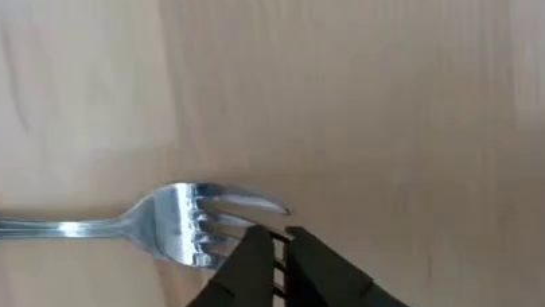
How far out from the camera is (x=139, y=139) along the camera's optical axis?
146 mm

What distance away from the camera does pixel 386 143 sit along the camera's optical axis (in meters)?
0.122

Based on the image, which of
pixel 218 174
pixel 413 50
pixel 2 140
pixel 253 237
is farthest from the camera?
pixel 2 140

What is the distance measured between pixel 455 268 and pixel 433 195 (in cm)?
2.1

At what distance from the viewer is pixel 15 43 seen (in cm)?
15.6

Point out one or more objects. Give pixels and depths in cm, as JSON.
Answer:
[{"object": "fork", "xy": [100, 224], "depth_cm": 15.5}]

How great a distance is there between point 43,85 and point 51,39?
0.017 m

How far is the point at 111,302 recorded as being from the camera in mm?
160

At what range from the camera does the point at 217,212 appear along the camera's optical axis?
0.140m

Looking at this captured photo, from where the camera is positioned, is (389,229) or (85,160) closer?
(389,229)

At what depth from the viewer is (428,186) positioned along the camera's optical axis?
0.121m

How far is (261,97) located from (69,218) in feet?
0.297

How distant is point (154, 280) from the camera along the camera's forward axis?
0.501 feet

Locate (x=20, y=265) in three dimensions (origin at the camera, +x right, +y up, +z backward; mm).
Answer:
(-106, -47, -172)

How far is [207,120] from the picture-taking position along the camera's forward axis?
13.7 centimetres

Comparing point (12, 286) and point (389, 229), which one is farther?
point (12, 286)

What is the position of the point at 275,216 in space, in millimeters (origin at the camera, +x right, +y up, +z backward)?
(1, -19, -135)

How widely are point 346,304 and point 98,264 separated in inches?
4.84
